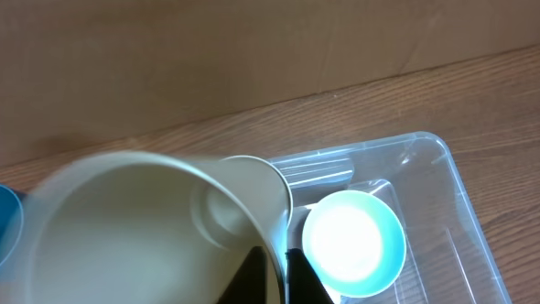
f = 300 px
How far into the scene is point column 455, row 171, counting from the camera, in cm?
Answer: Roughly 30.3 centimeters from the viewpoint.
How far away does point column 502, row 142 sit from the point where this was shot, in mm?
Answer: Approximately 450 millimeters.
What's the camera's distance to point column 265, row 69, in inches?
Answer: Its depth is about 15.5 inches.
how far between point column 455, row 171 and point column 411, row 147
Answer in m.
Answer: ~0.049 meters
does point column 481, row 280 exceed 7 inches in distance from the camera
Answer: yes
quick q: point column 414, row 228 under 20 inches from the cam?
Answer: yes
